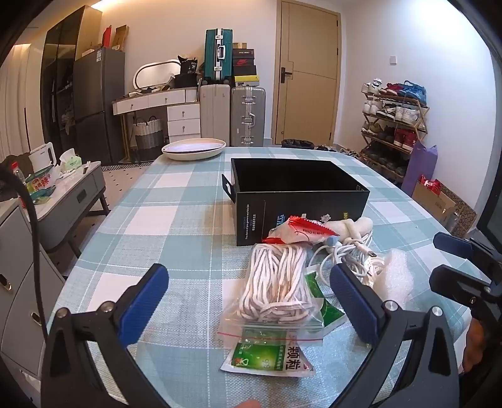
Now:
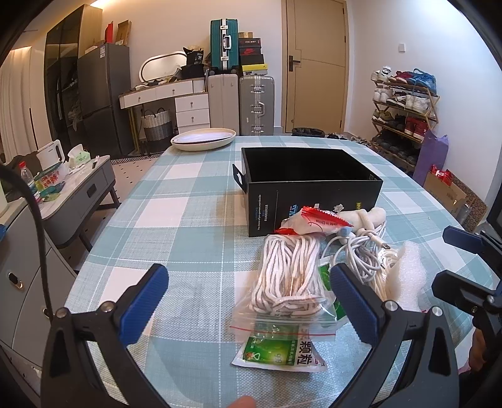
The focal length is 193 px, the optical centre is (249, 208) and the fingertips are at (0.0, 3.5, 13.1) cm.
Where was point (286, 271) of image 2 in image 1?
[273, 278]
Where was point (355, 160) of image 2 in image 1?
[343, 171]
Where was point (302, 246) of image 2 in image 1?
[289, 255]
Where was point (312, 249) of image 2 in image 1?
[298, 257]
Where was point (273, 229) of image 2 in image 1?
[260, 238]
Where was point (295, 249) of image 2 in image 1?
[282, 257]
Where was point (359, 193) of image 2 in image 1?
[346, 204]
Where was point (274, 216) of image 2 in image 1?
[261, 225]
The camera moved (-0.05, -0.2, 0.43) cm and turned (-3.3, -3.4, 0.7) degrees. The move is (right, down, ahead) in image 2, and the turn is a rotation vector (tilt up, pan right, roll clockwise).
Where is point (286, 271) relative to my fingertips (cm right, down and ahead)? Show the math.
In image 1: (273, 278)
Lens distortion: small
Corrected for the turn = (273, 278) rotated by (3.3, 3.4, -0.7) degrees = (285, 266)
Disparity in y = 266 - 271 = -5 px, too small to triangulate
Depth ≈ 15.2 cm
Right of the camera ≈ 3.1 cm
Down from the camera ≈ 5.2 cm
From the fingertips = (right, down, depth) - fingertips = (3.1, 5.2, 15.2) - (0.0, 3.5, 13.1) = (3.1, 1.7, 2.1) cm
Between the fingers? no
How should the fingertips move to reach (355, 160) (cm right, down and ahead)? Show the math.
In image 1: (343, 171)
Lens distortion: too large to triangulate
Depth ≈ 26.0 cm
Right of the camera ≈ 16.5 cm
Down from the camera ≈ -7.5 cm
From the fingertips = (right, down, depth) - fingertips = (16.5, -7.5, 26.0) - (0.0, 3.5, 13.1) = (16.5, -11.0, 12.9) cm
Between the fingers? no
